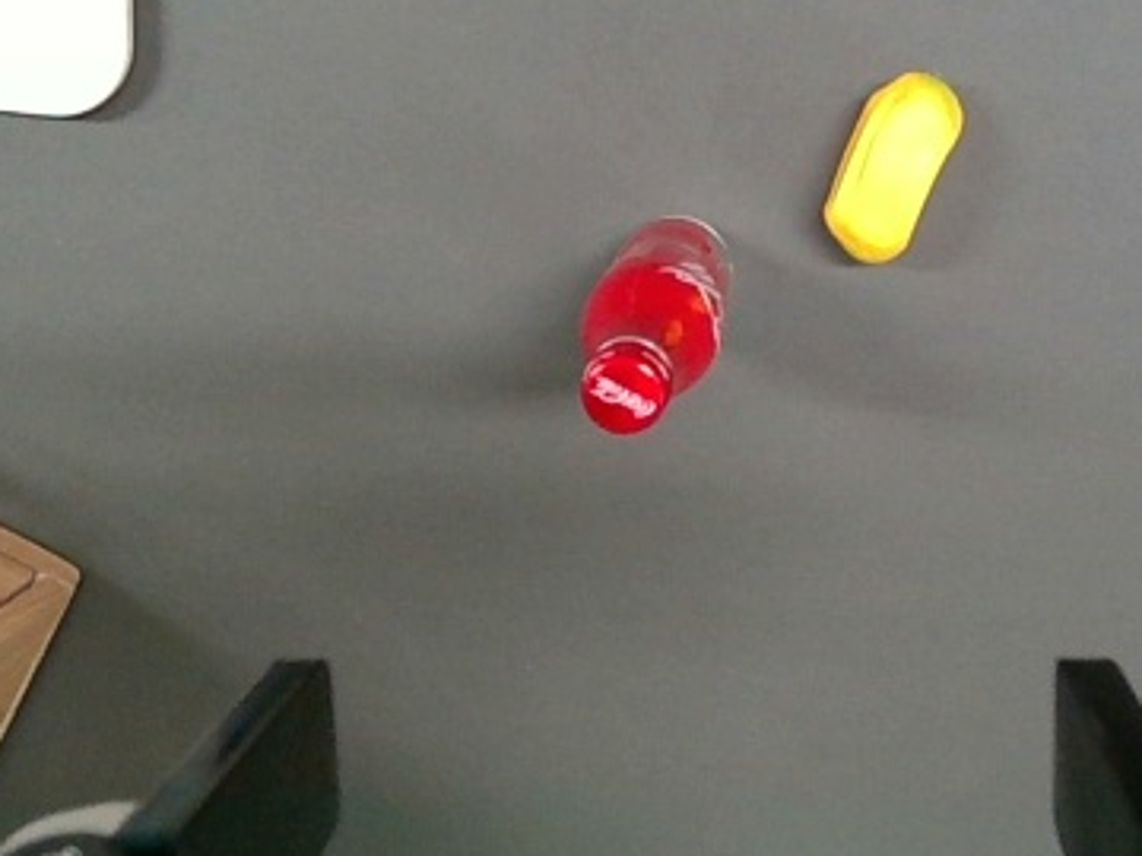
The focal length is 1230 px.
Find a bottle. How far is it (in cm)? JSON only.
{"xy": [655, 309], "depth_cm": 43.4}
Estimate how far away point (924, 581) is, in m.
0.594
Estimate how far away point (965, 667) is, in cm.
60.3
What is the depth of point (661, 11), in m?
0.540
